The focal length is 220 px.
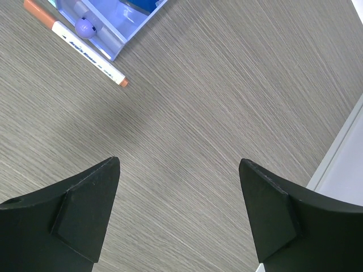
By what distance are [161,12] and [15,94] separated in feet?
0.627

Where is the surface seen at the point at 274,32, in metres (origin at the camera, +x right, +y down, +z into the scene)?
(0.149, -0.167, 0.358)

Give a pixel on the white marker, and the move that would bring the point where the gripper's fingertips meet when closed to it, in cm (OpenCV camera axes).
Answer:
(86, 52), offset (-10.2, -10.8, 9.0)

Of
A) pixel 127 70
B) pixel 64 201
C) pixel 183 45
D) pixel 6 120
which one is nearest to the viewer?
pixel 64 201

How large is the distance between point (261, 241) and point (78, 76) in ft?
0.782

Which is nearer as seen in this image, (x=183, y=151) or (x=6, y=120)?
(x=6, y=120)

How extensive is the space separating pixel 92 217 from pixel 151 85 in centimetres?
20.3

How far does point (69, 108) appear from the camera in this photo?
244mm

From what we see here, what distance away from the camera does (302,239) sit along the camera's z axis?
7.1cm

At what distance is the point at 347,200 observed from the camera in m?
0.441

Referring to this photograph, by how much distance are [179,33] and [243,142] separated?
0.184 metres

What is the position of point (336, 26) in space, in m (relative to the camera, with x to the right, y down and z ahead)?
(0.294, -0.210, 0.421)

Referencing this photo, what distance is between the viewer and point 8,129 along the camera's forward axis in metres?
0.223

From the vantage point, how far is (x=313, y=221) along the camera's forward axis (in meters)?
0.065

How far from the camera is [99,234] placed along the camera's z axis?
0.115 meters

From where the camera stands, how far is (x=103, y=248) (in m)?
0.268

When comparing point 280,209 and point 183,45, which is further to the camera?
point 183,45

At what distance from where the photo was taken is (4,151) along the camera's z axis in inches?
8.75
